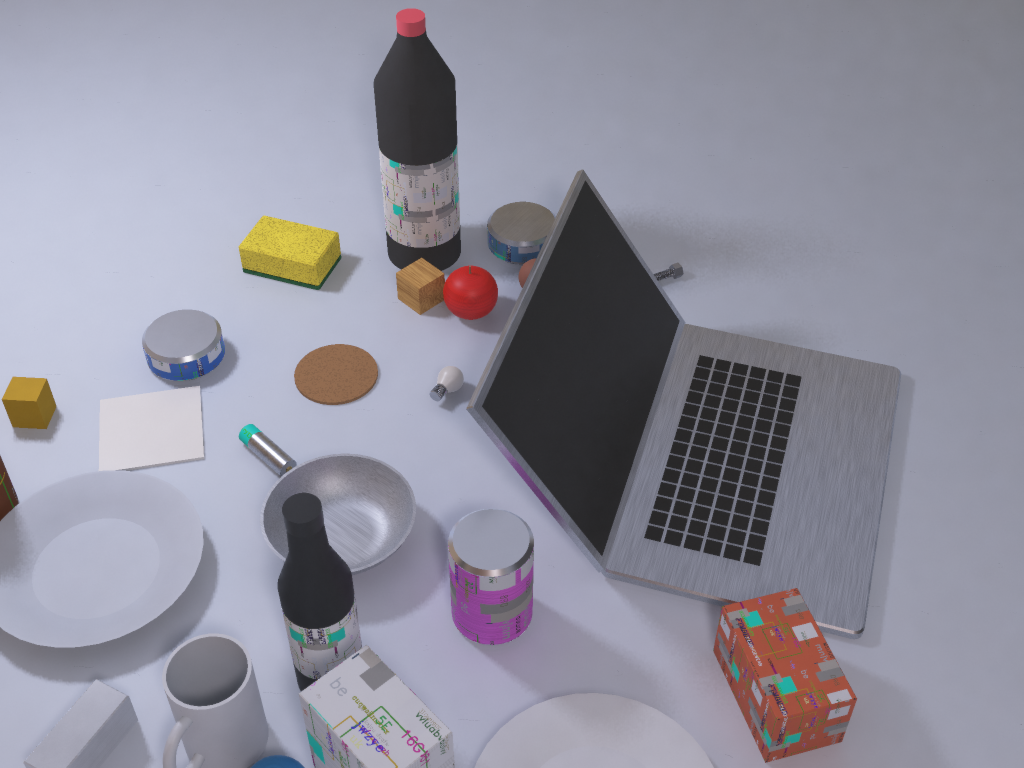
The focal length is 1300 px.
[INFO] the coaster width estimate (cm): 9
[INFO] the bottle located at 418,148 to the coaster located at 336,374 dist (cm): 26
